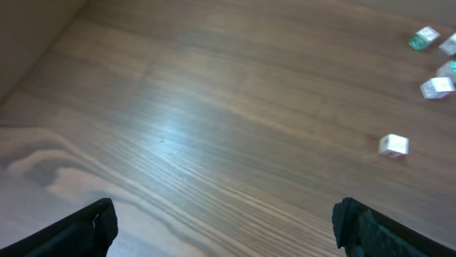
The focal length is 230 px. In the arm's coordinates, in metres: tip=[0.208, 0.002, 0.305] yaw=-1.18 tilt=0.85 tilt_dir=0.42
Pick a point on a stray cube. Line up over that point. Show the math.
Stray cube: at (393, 147)
Where the gripper would land: (232, 221)
Offset right in the image ≈ 0.277 m
Offset up in the image ≈ 0.118 m
Image right, in the arm's axes = (cos(yaw), sin(yaw)) = (cos(-1.18), sin(-1.18)) = (0.381, -0.925)
Image up, in the arm's axes = (-sin(yaw), cos(yaw)) = (0.925, 0.381)
Move = offset right × image right + offset up × image up = 0.277 × (0.381, -0.925) + 0.118 × (0.925, 0.381) = (0.215, -0.211) m
Goal = tip + move = (0.208, 0.002) + (0.215, -0.211) = (0.423, -0.209) m
Length of the move = √(0.215² + (-0.211)²) = 0.301 m
Lined up before moving (within 0.02 m)? 0.301 ≥ 0.02, so no
